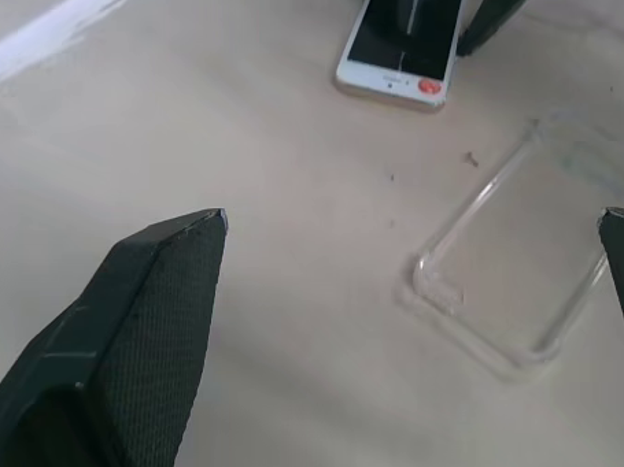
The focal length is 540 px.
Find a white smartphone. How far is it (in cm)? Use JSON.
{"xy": [401, 49], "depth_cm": 27.7}
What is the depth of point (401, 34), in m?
0.28
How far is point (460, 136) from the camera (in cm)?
25.3
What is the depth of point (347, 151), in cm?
24.2
